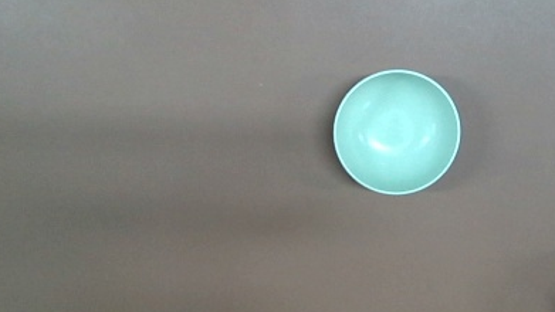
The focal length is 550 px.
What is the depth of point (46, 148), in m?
0.66
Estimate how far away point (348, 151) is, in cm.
63.0
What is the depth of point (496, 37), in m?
0.61
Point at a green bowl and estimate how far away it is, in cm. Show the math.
Location: (398, 119)
Endpoints: (334, 131), (460, 131)
Size in the image = 460 − 334 = 126 px
True size ≈ 14.1 cm
Distance = focal length × true size / size in the image = 550 × 14.1 / 126 = 61.5 cm
